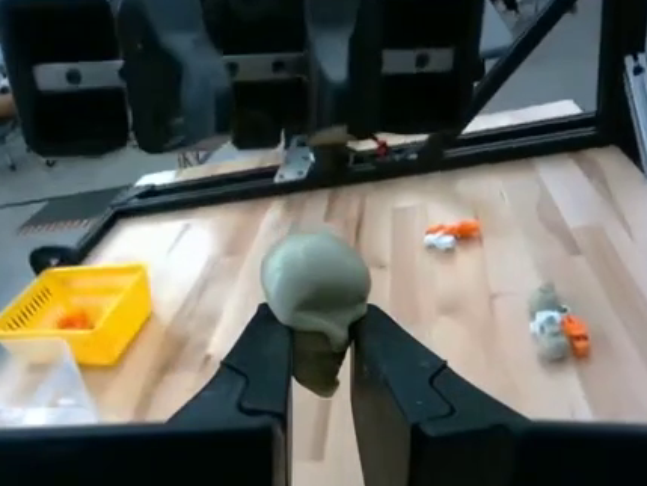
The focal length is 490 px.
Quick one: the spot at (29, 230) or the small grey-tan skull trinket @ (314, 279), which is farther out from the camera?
The spot at (29, 230) lies farther out.
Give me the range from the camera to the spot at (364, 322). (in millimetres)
Somewhere near 97 mm.
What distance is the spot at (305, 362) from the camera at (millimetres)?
99 mm, roughly.
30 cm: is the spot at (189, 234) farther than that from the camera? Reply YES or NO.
YES
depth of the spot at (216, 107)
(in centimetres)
The depth is 12.4 cm.
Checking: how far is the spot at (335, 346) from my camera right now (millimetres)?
97 mm or so.
